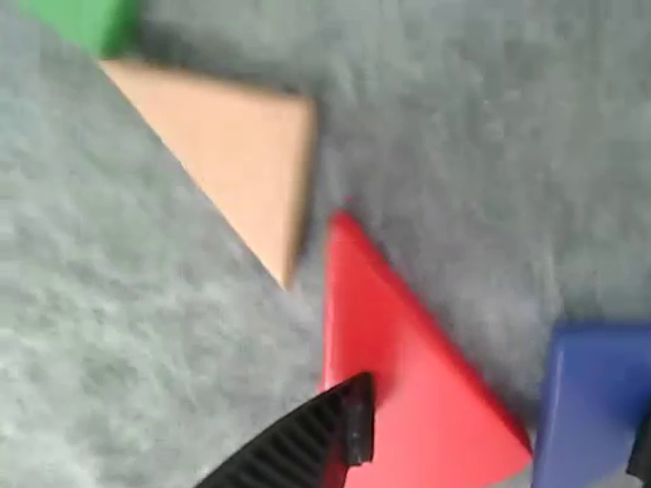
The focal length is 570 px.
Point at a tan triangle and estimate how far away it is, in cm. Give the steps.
Location: (239, 144)
Edges: (190, 176), (289, 94)
Size in pixels = √((289 − 190)² + (176 − 94)²) = 129 px
Actual size ≈ 2.2 cm
Distance = focal length × actual size / size in pixels = 570 × 2.2 / 129 = 9.7 cm
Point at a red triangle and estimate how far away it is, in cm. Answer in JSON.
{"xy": [404, 379], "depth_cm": 12.1}
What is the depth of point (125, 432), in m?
0.14
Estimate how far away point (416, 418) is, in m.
0.12
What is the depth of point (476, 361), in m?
0.12
